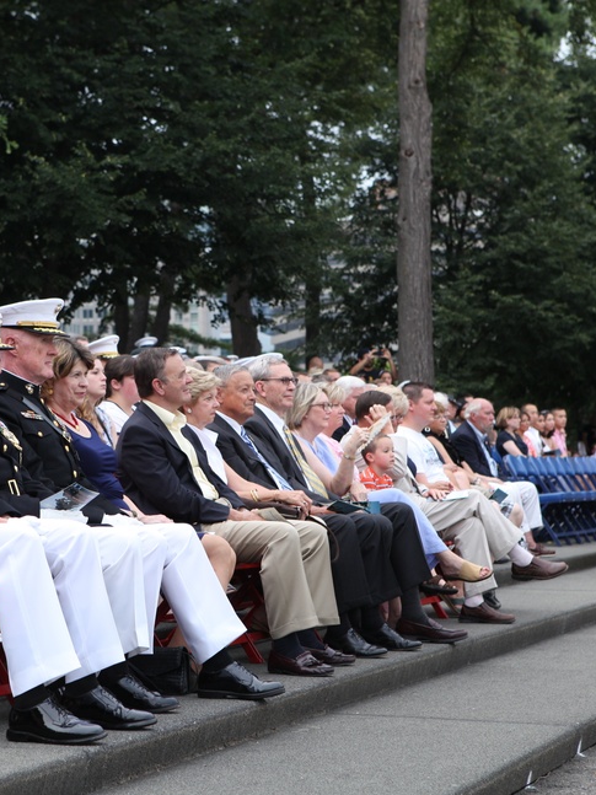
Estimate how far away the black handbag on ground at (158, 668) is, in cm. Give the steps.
Edges: (128, 661), (191, 661)
True span ~ 27.2 cm
Apparent span = 191 - 128 = 63 px
Focal length ~ 1510 px
Depth = focal length * true span / apparent span = 1510 * 27.2 / 63 = 651.9 cm
